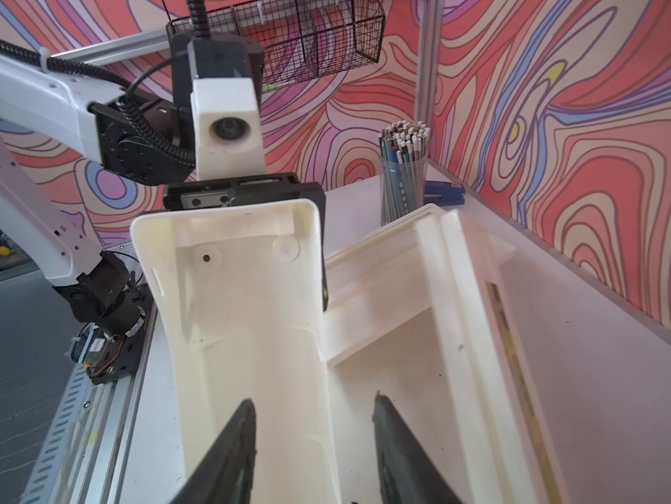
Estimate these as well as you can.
Let me know the depth of point x=229, y=75. Answer: around 156 mm
Let me know the depth of point x=92, y=255. Answer: around 405 mm
Let me know the depth of point x=412, y=477. Answer: around 65 mm
Let me know the depth of point x=646, y=90. Answer: around 364 mm
Let me know the depth of point x=597, y=31. Answer: around 392 mm
